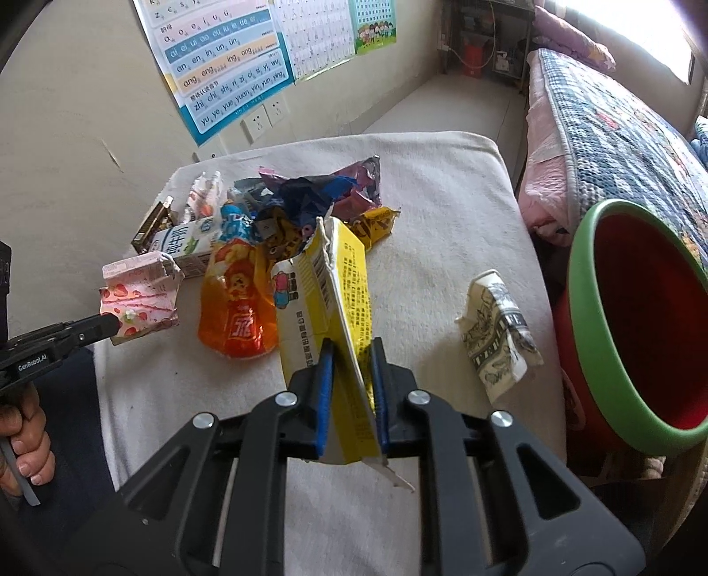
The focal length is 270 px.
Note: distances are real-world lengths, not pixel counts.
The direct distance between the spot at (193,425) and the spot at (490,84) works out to 228.6 cm.
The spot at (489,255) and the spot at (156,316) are 31.0 cm apart.
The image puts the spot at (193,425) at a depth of 6.1 cm.
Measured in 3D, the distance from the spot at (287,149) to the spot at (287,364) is 33.7 cm.
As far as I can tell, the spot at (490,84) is 144.7 cm from the camera.
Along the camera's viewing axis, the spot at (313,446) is 6.3 cm out.
